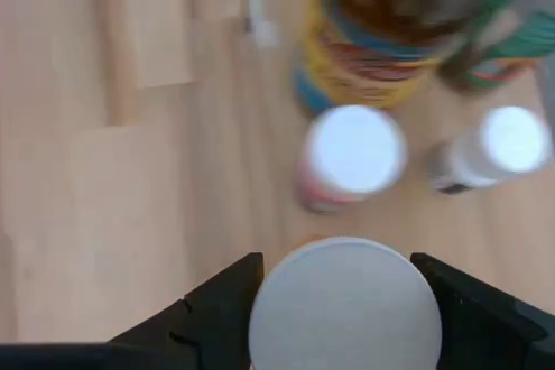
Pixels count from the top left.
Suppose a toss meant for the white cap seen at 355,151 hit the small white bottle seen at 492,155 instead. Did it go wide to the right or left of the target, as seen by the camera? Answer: right
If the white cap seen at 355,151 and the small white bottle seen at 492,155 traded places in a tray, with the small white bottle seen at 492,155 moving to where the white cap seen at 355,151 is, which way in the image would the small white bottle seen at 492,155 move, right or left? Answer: left
